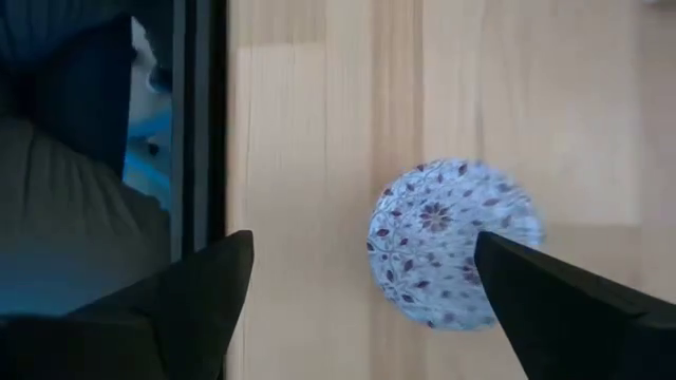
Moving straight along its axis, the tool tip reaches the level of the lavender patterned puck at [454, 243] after 0.006 m.
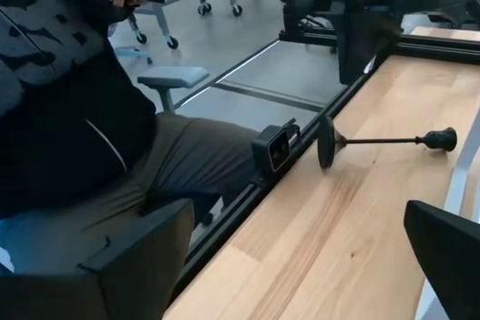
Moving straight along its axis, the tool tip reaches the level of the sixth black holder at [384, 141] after 0.289 m.
